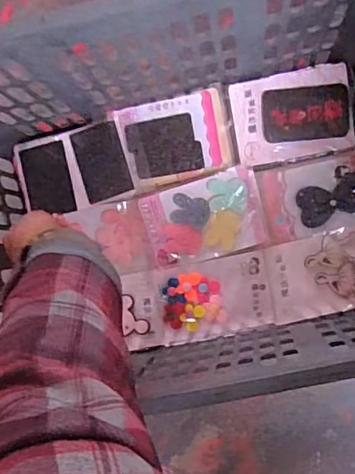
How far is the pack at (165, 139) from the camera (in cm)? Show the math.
Opposite edges: (122, 151), (229, 123)
Actual size: about 13.2 cm
Size in pixels = sqrt((229 - 122)^2 + (151 - 123)^2) = 111 px
Focal length: about 510 px
Distance from the camera = focal length * actual size / size in pixels = 510 * 13.2 / 111 = 60.6 cm
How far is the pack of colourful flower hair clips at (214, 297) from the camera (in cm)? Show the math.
Opposite edges: (160, 310), (269, 286)
Actual size: about 13.7 cm
Size in pixels = sqrt((269 - 160)^2 + (310 - 286)^2) = 112 px
Distance from the camera = focal length * actual size / size in pixels = 510 * 13.7 / 112 = 62.4 cm
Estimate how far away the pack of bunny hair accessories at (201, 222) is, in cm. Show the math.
Opposite edges: (147, 235), (260, 200)
Actual size: about 14.3 cm
Size in pixels = sqrt((260 - 147)^2 + (235 - 200)^2) = 118 px
Distance from the camera = focal length * actual size / size in pixels = 510 * 14.3 / 118 = 61.8 cm
